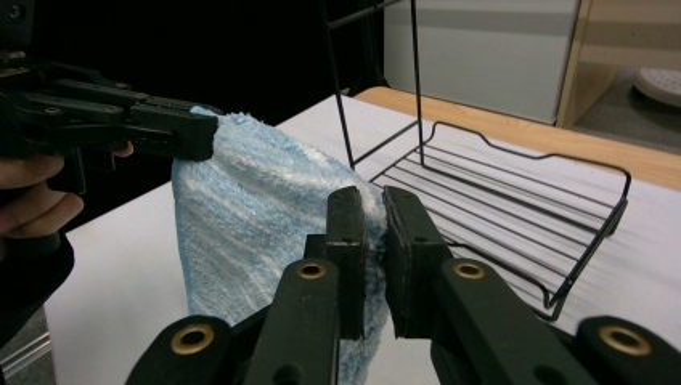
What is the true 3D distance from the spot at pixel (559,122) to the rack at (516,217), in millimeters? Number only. 1296
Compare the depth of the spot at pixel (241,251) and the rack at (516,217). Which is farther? rack at (516,217)
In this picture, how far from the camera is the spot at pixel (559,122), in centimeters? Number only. 137.8
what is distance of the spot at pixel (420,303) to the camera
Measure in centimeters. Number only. 7.9
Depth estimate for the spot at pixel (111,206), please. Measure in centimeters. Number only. 138.0
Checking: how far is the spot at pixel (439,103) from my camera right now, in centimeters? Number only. 58.5
